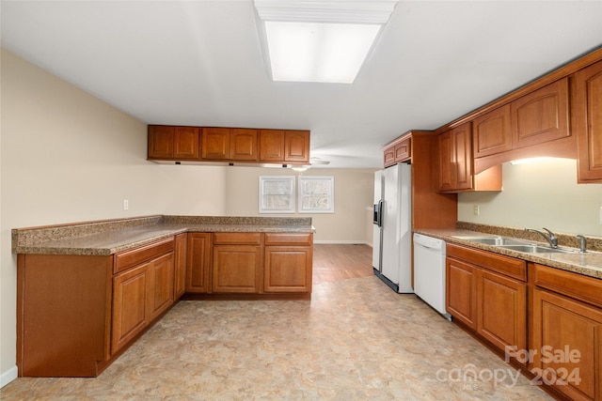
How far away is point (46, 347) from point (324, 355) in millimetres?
1948

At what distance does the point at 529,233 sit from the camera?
242 cm

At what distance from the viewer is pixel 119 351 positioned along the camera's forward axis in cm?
207

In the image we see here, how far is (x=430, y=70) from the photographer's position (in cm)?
191

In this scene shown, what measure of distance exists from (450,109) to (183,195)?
390 cm

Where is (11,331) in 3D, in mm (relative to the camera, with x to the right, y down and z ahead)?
(-1910, 870, 1767)

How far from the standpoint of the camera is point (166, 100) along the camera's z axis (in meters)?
2.59

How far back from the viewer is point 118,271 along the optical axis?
6.29 ft

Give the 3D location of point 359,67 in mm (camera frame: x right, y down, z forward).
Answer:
(379, -862, 1726)

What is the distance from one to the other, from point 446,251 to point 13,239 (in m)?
3.53

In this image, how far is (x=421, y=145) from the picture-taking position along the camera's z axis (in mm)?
3508

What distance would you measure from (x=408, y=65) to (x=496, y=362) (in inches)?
90.5

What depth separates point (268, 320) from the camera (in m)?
2.72

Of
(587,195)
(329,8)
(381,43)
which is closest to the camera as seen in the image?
(329,8)

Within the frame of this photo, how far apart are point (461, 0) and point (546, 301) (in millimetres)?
1810

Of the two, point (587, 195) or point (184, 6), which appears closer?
point (184, 6)

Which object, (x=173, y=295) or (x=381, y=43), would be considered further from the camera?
(x=173, y=295)

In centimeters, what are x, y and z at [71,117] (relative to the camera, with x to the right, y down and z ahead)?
(-189, -68, 220)

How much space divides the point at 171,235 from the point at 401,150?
314 centimetres

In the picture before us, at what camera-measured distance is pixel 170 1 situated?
4.25 ft

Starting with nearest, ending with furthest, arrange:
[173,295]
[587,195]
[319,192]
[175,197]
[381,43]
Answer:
[381,43] < [587,195] < [173,295] < [175,197] < [319,192]

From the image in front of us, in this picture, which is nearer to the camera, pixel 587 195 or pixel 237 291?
pixel 587 195

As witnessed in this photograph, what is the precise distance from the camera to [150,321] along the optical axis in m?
2.37
